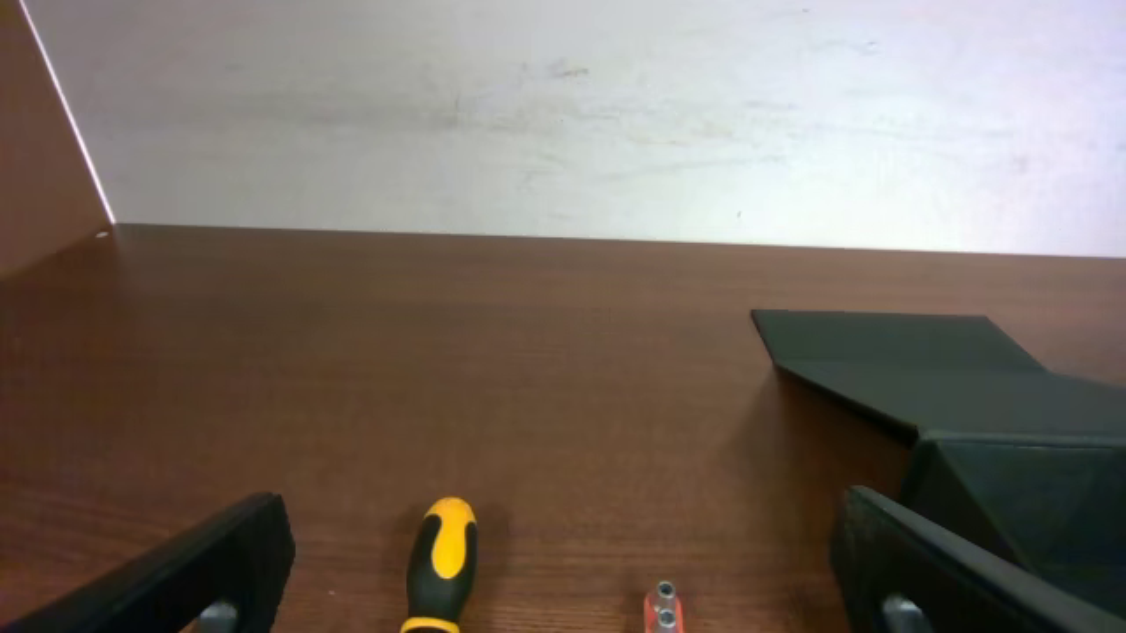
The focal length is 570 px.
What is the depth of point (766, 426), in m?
0.37
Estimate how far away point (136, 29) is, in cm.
54.7
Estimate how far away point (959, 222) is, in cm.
59.9
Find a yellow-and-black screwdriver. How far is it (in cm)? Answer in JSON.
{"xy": [444, 554], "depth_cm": 24.8}
